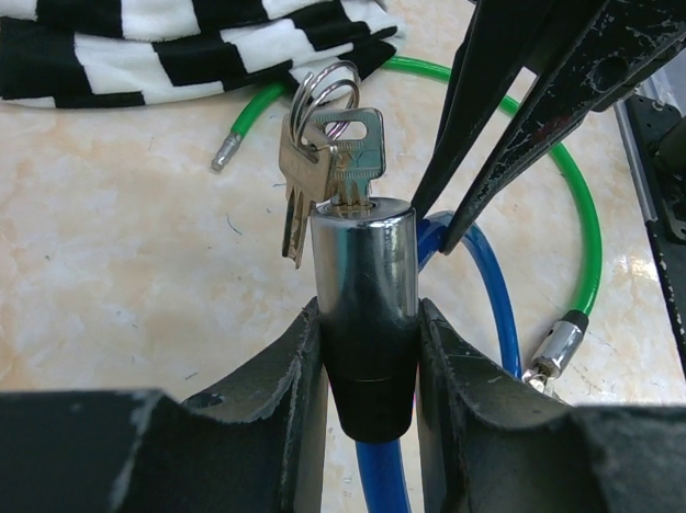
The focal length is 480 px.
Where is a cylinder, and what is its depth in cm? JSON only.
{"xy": [363, 241], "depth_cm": 10.1}
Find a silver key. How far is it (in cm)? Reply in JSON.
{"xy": [357, 167], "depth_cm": 10.7}
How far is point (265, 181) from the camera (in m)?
0.346
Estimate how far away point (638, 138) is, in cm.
50.5
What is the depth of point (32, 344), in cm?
25.1
